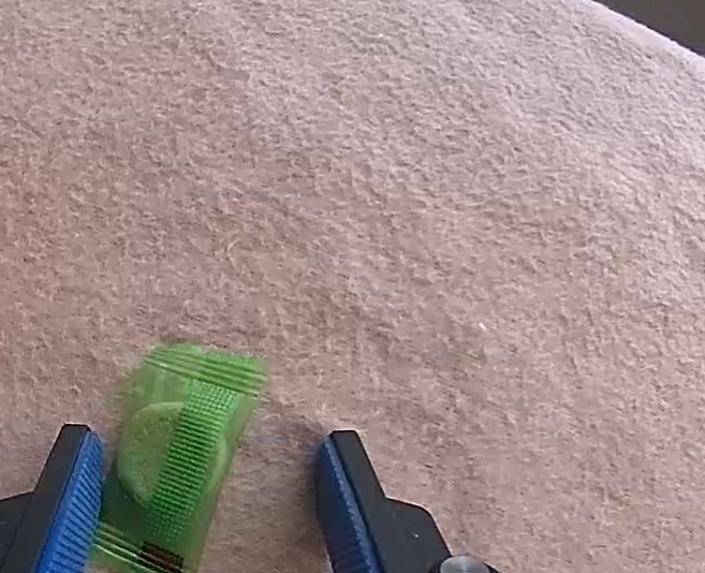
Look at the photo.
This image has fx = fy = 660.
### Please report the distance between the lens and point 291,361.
13.1 cm

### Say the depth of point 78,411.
11.9 cm

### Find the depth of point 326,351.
13.4 cm

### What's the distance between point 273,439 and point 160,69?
9.4 cm

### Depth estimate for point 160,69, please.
15.3 cm

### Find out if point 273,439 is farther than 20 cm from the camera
No

